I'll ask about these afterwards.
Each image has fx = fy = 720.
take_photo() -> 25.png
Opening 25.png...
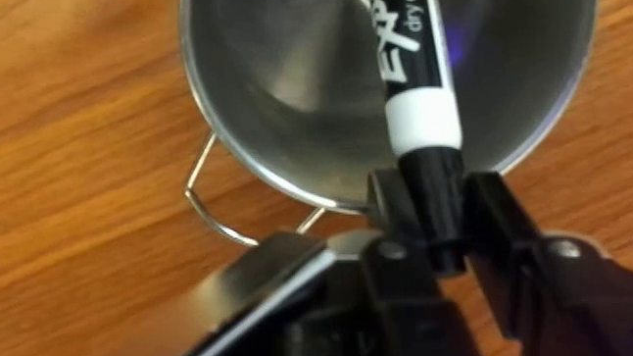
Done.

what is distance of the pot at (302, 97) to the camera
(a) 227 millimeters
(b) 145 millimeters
(a) 227 millimeters
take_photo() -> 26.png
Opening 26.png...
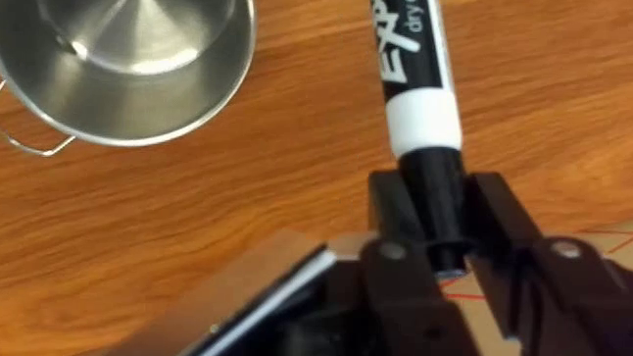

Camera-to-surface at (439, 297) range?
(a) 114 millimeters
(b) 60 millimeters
(a) 114 millimeters
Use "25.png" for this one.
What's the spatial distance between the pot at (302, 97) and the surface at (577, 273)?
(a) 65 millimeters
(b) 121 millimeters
(b) 121 millimeters
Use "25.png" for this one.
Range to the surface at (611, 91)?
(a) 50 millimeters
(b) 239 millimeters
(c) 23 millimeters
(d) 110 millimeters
(b) 239 millimeters
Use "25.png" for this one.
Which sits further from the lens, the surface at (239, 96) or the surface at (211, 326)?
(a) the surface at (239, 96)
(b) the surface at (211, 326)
(a) the surface at (239, 96)
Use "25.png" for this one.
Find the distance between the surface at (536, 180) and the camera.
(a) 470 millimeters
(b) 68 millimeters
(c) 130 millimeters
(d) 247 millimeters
(d) 247 millimeters
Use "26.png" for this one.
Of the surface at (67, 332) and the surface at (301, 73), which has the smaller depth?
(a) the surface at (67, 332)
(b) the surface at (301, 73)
(b) the surface at (301, 73)
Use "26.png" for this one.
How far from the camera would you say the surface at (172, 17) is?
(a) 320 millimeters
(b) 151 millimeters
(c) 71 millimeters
(a) 320 millimeters
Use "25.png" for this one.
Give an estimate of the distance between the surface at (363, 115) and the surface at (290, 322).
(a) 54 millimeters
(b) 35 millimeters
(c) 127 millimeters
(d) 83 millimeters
(c) 127 millimeters
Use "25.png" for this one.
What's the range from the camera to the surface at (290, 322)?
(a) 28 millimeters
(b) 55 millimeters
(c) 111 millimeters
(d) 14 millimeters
(c) 111 millimeters
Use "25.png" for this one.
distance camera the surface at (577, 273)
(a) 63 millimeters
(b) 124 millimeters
(b) 124 millimeters
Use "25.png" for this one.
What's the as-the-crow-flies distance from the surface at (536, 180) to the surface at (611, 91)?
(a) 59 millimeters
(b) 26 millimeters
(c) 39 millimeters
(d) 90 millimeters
(c) 39 millimeters
